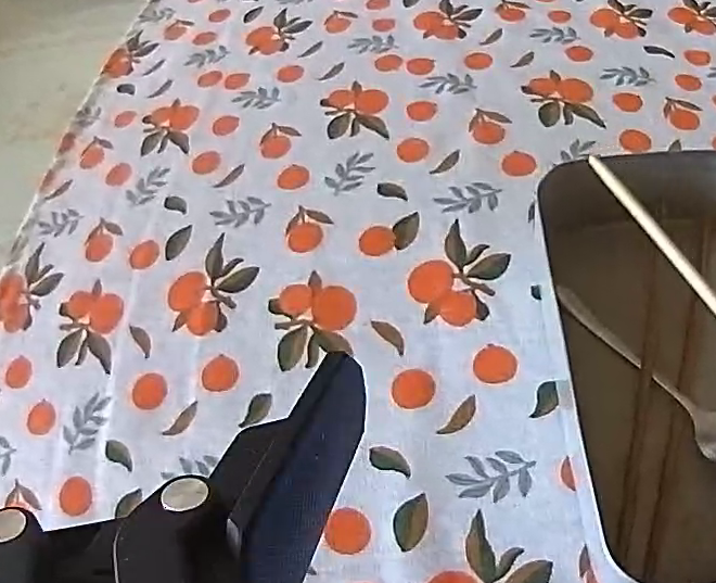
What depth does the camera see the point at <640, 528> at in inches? 10.1 inches
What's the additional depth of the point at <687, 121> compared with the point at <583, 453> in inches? 5.8 inches
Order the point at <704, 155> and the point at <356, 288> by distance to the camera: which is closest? the point at <704, 155>
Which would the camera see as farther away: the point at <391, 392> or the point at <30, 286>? the point at <30, 286>
